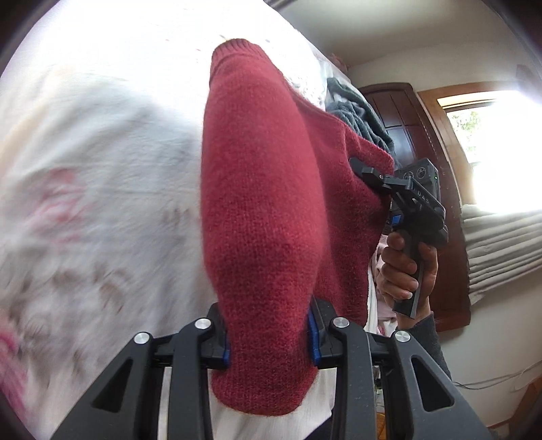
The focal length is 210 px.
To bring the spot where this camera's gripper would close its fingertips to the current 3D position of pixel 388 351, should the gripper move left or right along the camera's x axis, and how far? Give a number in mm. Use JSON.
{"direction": "right", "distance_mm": 47}

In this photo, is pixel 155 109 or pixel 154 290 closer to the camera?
pixel 154 290

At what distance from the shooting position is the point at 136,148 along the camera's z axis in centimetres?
19.9

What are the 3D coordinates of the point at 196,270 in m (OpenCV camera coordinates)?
(-0.085, 0.046, 0.224)

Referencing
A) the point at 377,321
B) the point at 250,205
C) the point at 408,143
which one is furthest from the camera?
the point at 408,143

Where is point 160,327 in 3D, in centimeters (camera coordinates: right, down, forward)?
(-11.3, 9.9, 17.5)

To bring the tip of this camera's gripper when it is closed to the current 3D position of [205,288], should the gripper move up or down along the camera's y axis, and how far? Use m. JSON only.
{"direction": "down", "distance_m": 0.033}

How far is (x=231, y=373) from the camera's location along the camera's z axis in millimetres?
73

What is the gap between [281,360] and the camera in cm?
7.5

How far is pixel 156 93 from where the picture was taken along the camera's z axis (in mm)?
229

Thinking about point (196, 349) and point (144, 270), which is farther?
point (144, 270)

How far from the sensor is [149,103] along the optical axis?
21.9 centimetres

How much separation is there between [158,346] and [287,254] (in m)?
0.069

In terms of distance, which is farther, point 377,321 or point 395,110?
point 395,110

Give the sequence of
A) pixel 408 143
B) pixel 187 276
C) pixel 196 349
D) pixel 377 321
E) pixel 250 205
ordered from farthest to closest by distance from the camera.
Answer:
pixel 408 143 > pixel 377 321 > pixel 187 276 > pixel 250 205 > pixel 196 349

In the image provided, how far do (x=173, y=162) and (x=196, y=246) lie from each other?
0.361 feet

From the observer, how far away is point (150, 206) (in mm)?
202

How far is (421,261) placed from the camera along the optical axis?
0.251 m

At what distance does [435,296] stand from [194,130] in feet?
4.459

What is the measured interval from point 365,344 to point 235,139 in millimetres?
105

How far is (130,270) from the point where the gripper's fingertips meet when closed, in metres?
0.142

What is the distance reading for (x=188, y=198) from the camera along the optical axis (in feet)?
0.766

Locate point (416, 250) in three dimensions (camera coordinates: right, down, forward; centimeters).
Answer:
(21.4, 3.1, 25.6)

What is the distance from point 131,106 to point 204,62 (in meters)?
0.216

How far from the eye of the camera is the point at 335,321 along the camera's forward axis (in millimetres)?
79

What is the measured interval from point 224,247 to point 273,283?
2.4cm

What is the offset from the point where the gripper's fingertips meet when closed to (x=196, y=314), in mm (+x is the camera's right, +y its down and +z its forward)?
(-83, 60, 79)
